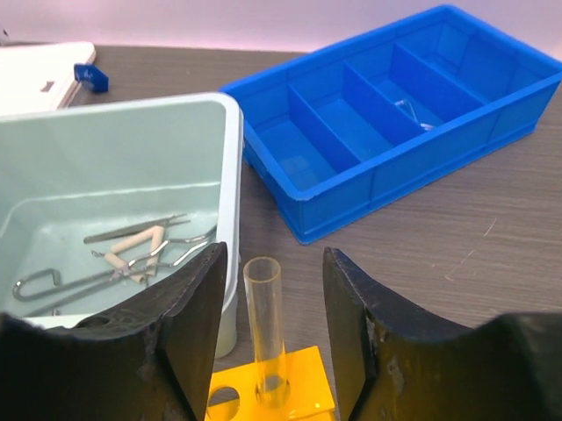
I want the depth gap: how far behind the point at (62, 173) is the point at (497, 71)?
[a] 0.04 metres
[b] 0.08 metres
b
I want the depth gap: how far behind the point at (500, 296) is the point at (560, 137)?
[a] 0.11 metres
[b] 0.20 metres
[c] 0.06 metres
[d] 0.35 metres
a
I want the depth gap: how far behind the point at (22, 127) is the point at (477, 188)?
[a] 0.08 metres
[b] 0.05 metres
a
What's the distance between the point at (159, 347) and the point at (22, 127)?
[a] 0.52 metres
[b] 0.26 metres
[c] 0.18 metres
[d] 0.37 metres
d
